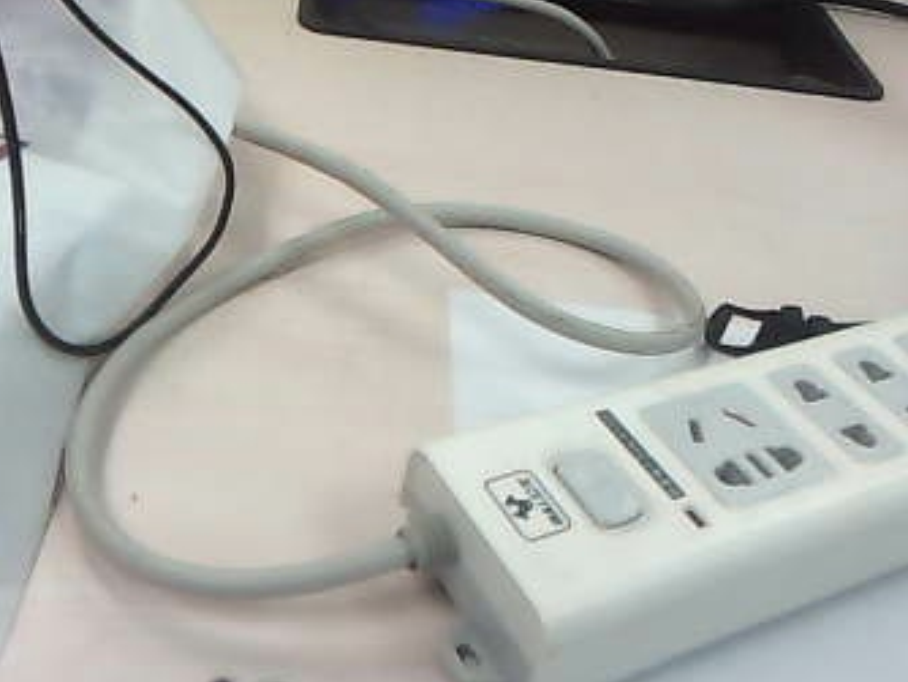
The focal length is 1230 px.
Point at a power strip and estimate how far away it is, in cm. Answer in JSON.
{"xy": [621, 533], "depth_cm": 26.2}
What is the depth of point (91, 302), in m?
0.331
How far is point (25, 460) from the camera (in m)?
0.292
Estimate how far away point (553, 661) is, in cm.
24.8
